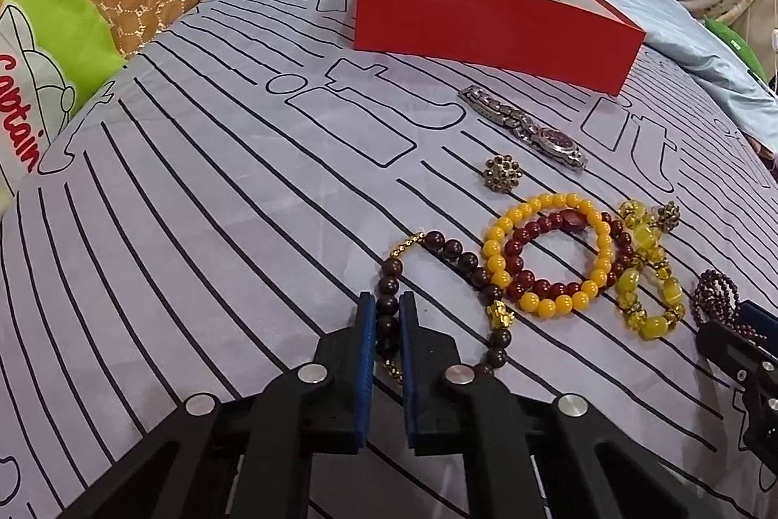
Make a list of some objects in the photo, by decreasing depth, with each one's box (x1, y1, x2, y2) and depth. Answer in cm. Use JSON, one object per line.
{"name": "silver wristwatch", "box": [459, 85, 587, 169], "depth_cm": 19.3}
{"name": "jeweled ring", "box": [483, 155, 523, 193], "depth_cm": 16.8}
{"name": "yellow crystal bracelet", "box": [615, 200, 686, 341], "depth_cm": 14.8}
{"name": "dark brown bead bracelet", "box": [376, 230, 512, 382], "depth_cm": 14.1}

